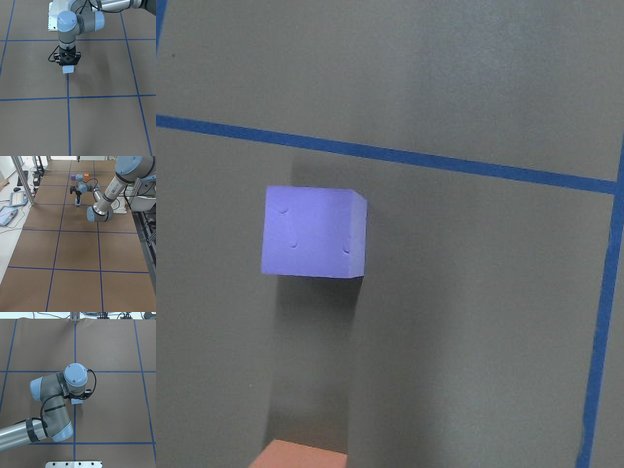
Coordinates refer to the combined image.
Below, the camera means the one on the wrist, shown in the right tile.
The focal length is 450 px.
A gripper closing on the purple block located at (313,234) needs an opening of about 7.7 cm.
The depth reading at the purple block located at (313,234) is 30.5 cm.
